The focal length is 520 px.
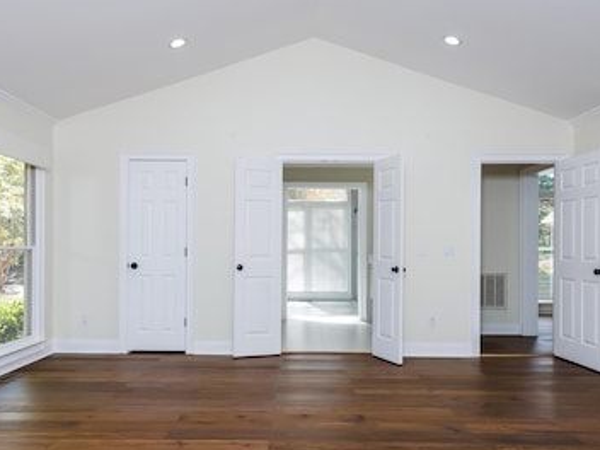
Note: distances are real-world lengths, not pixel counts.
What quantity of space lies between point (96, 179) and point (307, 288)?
19.9 feet

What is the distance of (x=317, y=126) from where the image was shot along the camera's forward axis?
5.65 metres

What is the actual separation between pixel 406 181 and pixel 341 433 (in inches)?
125

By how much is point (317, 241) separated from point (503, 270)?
4.68m

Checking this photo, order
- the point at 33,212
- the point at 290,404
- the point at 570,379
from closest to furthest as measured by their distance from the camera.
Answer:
the point at 290,404, the point at 570,379, the point at 33,212

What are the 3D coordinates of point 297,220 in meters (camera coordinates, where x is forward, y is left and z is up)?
(10.93, 0.05, 0.08)

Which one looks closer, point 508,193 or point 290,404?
point 290,404

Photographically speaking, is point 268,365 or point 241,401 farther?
point 268,365

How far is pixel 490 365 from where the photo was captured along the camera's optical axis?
5.07 meters

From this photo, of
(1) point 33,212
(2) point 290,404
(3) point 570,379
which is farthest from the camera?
(1) point 33,212

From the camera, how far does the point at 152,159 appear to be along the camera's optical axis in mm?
5615

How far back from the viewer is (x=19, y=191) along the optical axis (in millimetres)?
5137

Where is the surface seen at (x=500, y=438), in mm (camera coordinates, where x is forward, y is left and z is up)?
(3100, -1234, -1320)

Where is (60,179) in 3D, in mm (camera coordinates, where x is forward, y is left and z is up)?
(5623, 2578, 478)

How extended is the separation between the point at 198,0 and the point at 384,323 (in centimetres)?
349

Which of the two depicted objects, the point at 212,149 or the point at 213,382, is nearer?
the point at 213,382

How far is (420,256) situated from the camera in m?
5.56

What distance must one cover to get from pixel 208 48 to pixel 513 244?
4.65 meters

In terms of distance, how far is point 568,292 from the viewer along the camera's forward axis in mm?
5198

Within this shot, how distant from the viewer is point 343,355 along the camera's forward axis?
552 centimetres

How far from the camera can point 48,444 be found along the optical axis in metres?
2.99

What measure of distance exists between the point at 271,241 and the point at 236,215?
1.53ft

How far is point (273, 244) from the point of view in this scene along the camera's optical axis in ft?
18.2
